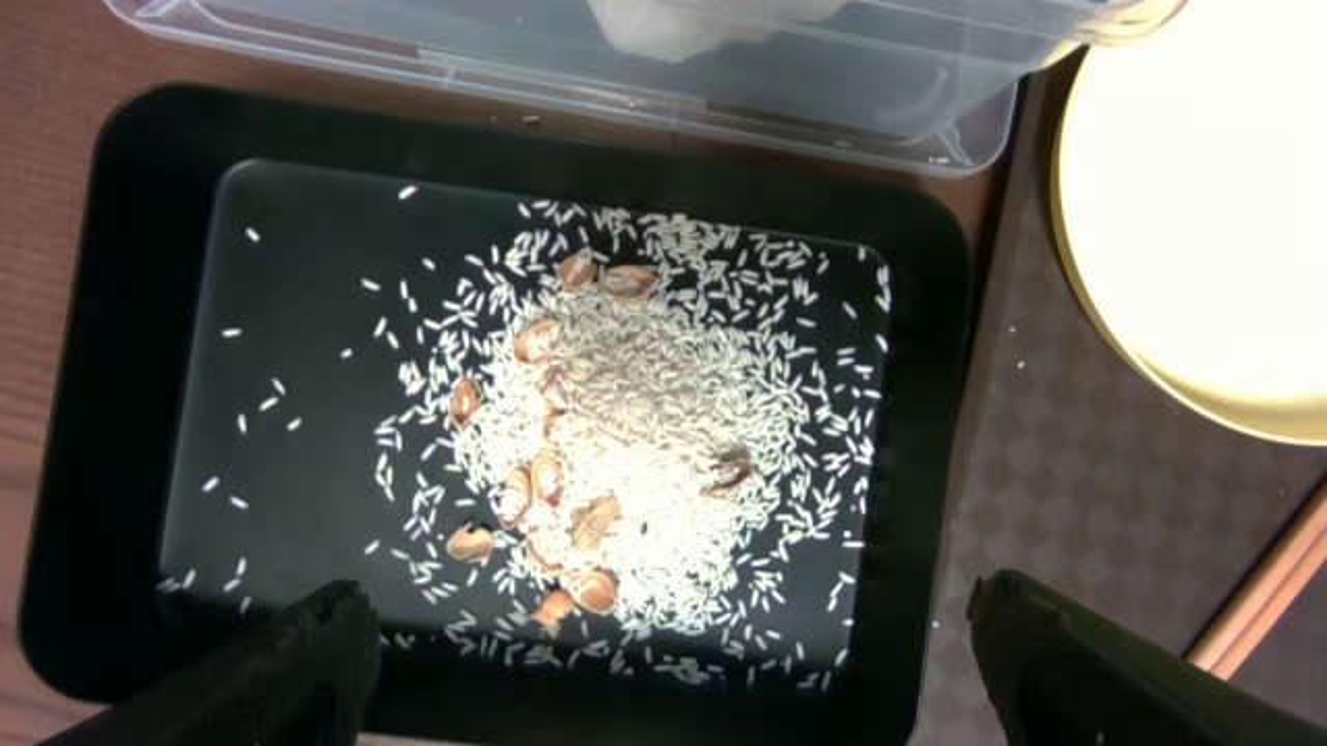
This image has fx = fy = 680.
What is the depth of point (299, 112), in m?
0.216
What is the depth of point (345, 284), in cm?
24.0
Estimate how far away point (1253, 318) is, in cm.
25.2
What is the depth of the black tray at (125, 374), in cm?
21.1
